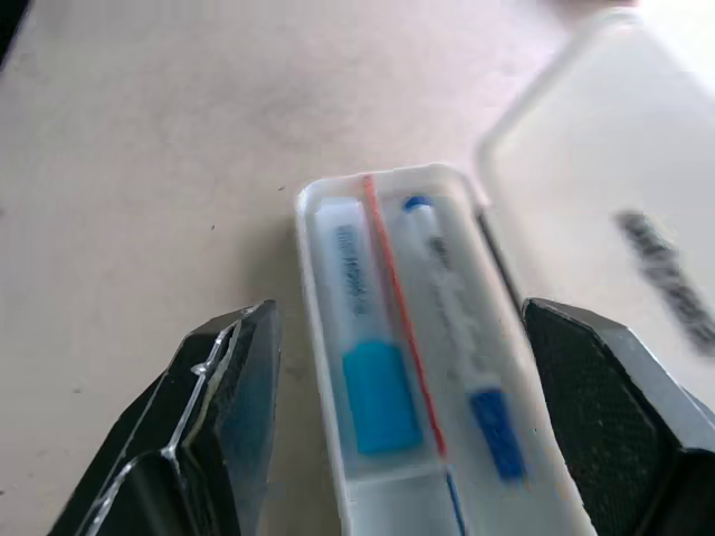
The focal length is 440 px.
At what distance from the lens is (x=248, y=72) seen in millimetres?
284

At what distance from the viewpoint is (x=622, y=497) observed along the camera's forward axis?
0.220 feet

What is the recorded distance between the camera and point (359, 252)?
0.196m

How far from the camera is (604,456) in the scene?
71 millimetres

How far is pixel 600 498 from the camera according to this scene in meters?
0.072

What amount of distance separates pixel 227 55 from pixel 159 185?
0.377ft

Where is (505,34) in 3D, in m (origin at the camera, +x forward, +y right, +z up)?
(0.290, 0.102, 0.157)

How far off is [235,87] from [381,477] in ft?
0.790

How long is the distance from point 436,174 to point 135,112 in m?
0.189

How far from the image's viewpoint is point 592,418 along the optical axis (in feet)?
0.245

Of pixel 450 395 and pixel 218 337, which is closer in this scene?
pixel 218 337

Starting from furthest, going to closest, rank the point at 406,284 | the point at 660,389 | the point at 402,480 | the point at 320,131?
the point at 320,131 → the point at 406,284 → the point at 402,480 → the point at 660,389

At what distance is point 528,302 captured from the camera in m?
0.100

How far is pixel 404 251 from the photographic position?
7.84 inches

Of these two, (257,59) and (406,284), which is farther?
(257,59)

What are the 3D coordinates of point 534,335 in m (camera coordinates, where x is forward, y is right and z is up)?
(0.098, 0.041, -0.015)

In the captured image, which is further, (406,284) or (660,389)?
(406,284)

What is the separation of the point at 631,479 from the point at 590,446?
0.010 metres

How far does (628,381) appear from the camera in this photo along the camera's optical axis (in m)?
0.064

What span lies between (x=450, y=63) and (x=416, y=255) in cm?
15.3

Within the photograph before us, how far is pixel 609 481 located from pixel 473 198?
163mm

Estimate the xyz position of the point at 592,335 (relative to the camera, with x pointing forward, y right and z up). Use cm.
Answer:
(7.3, 4.0, -1.1)

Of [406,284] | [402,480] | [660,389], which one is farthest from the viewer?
[406,284]
